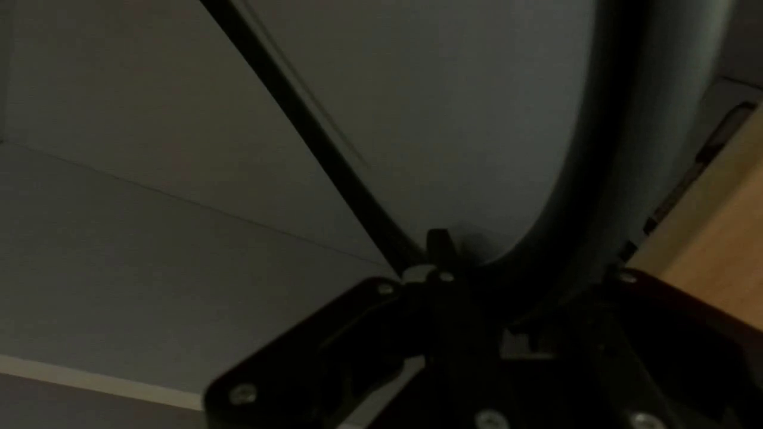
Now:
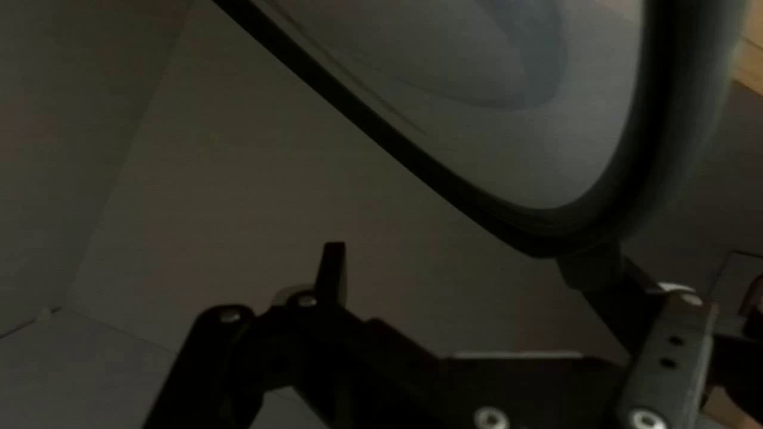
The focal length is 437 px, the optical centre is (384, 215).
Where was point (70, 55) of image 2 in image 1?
out of view
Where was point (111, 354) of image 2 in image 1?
[62, 187]
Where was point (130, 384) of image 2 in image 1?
[87, 216]
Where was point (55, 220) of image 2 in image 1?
out of view
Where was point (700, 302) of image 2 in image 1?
on the gripper
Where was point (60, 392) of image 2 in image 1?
[13, 227]
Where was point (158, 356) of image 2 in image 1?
[114, 187]
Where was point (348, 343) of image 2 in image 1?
on the gripper
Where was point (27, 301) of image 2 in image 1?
out of view
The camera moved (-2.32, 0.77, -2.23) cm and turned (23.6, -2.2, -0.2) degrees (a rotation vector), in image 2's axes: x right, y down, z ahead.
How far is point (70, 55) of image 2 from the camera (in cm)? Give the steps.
In image 1: out of view, so can't triangulate
Estimated depth ≈ 28.8 cm
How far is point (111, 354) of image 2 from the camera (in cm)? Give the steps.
In image 1: (62, 187)
Lens distortion: small
Without the rotation = (62, 187) rotated by (-23.6, 2.2, 0.2) degrees = (69, 370)
Shift in x = 69 - 111 = -42 px
Pixels from centre = 69 - 384 = -315 px
Depth = (focal length × move right - pixels from centre × move ahead) / shift = (437 × (-2.32) - (-315) × (-2.23)) / (-42) = (-1013.84 - 702.45) / (-42) = -1716.29 / (-42) = 40.9 cm
